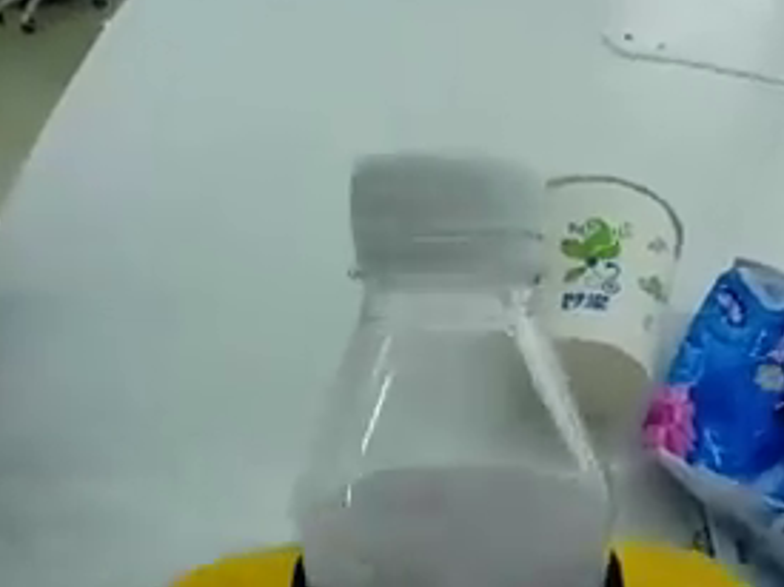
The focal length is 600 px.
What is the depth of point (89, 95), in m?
0.34
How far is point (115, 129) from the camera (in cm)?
32.0
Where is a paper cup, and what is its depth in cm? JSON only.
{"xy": [608, 226], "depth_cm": 22.7}
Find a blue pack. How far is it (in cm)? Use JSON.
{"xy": [768, 326], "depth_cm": 26.0}
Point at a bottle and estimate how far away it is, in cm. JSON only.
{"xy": [451, 497], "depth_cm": 7.8}
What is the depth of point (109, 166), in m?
0.30
